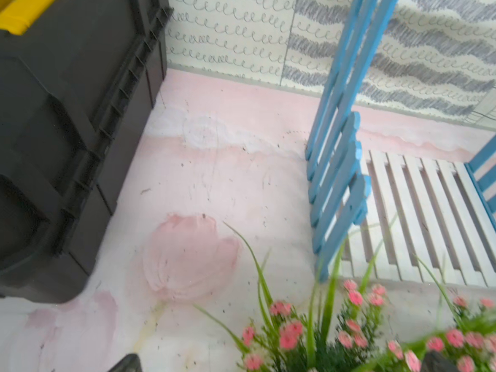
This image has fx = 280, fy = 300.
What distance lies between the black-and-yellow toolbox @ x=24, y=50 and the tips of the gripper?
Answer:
From the fingertips, the distance to the black-and-yellow toolbox @ x=24, y=50 comes to 26.6 cm.
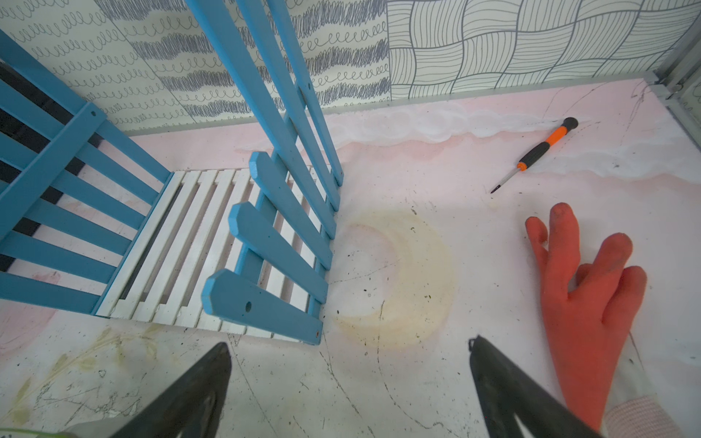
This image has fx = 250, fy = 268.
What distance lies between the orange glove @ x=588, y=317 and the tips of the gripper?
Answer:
From the fingertips, the distance to the orange glove @ x=588, y=317 comes to 21.9 cm.
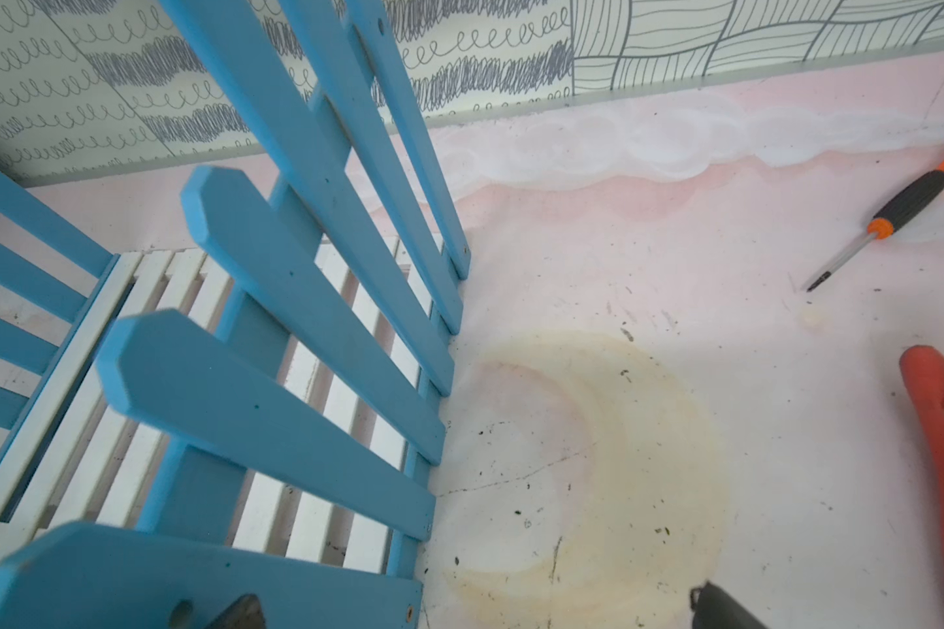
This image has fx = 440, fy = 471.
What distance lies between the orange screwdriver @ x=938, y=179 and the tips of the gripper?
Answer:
From the fingertips, the distance to the orange screwdriver @ x=938, y=179 comes to 31.0 cm.
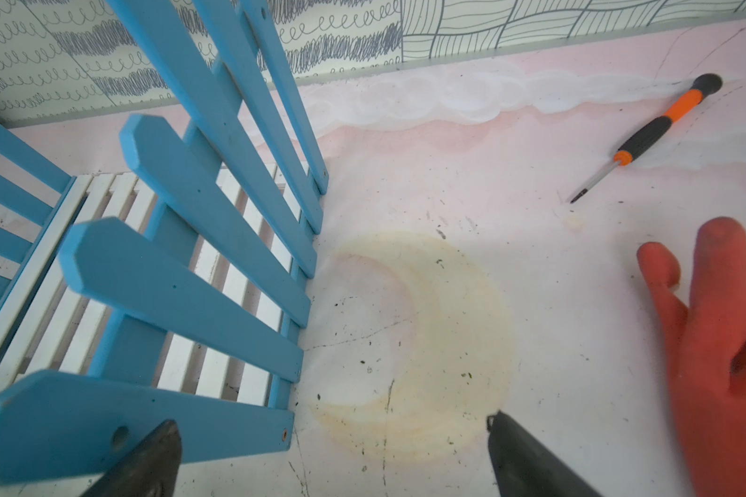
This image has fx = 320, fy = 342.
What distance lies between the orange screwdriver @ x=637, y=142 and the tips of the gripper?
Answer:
From the fingertips, the distance to the orange screwdriver @ x=637, y=142 comes to 28.6 cm.
